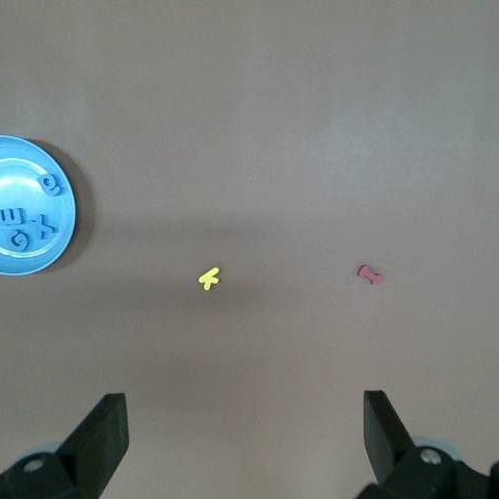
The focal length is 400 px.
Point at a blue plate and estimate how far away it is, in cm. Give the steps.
Position in the image: (7, 207)
Edges: (7, 136), (7, 274)
Size in the image = 274 - 136 = 138 px
Physical size ≈ 19.8 cm
Depth = focal length * physical size / size in the image = 400 * 19.8 / 138 = 57.4 cm
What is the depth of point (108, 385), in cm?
63.1
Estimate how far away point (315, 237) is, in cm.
57.8
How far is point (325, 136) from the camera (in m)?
0.554
